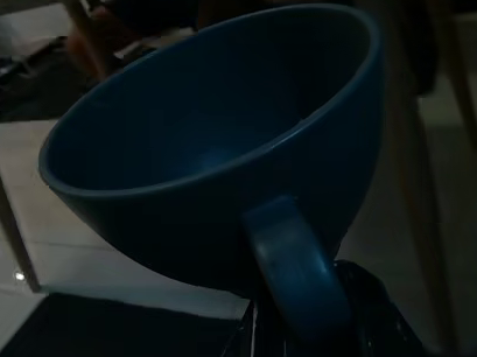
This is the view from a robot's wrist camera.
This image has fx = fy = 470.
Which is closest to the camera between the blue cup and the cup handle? the cup handle
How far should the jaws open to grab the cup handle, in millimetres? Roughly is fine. 11 mm
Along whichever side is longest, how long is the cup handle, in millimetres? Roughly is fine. 27 mm
